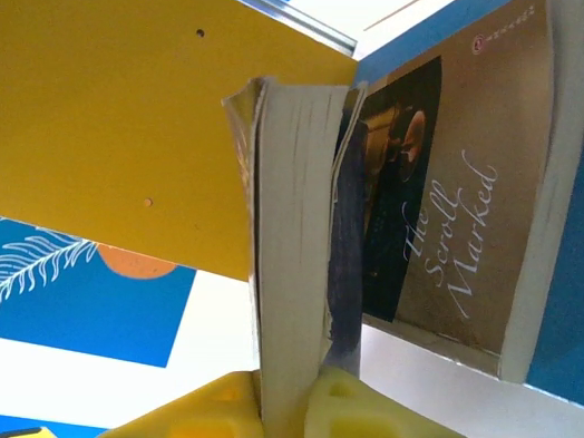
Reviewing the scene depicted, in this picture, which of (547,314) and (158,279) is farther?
(158,279)

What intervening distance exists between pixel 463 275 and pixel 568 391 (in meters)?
0.052

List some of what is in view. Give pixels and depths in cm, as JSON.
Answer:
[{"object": "brown book", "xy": [467, 194], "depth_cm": 18.3}]

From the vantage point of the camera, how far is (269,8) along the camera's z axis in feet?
2.392

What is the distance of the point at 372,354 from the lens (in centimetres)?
46.2

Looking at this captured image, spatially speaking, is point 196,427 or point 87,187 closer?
point 196,427

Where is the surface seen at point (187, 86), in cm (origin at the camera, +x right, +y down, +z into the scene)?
(-7.4, -9.4, 31.1)

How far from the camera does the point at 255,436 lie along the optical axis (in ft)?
0.209

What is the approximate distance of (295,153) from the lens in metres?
0.071

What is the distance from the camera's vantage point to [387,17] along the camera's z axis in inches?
26.67

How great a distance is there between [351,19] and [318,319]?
2.419 feet

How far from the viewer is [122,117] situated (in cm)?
29.4

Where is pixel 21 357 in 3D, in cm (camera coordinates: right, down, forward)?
(-43.3, 22.1, 67.2)

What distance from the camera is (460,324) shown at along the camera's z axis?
17.0cm

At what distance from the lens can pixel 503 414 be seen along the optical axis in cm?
31.0

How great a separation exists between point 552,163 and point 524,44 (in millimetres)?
49

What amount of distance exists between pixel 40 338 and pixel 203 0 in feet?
1.996

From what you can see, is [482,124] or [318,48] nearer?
[482,124]
